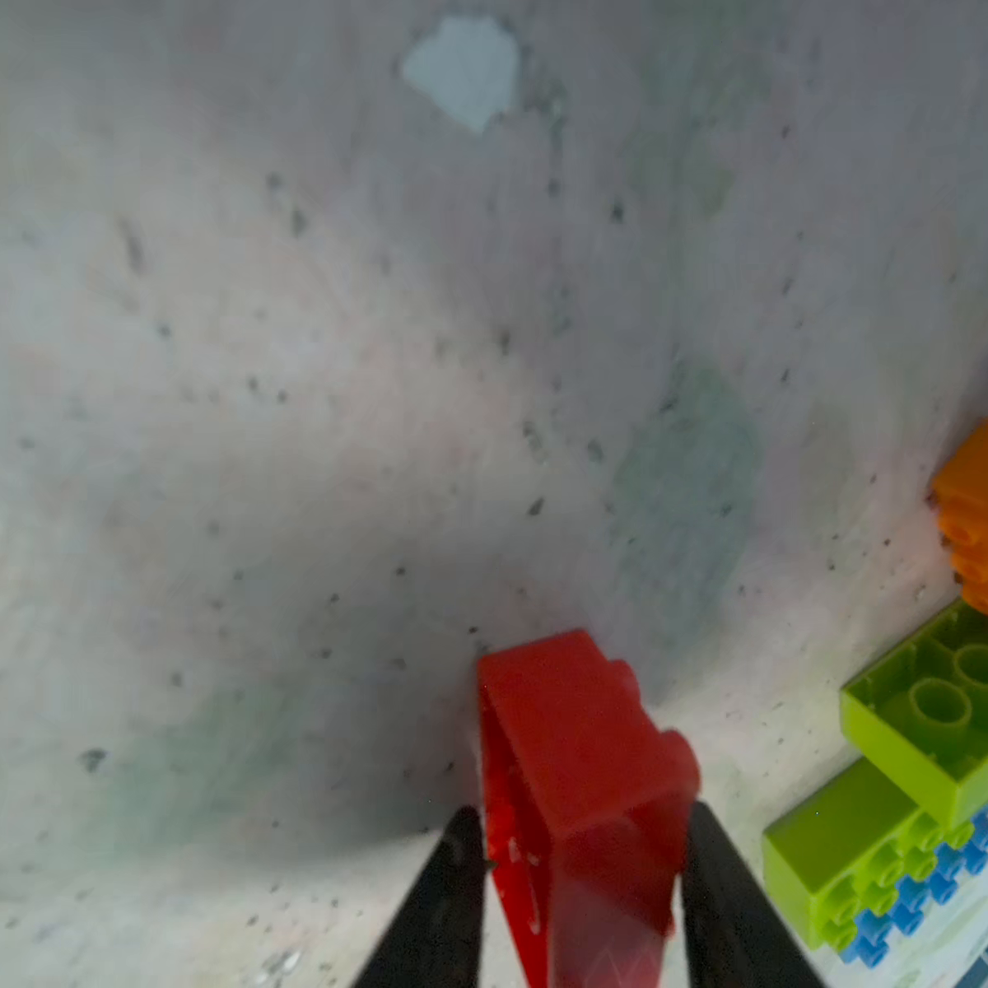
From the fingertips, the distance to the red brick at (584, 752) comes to 0.03m.
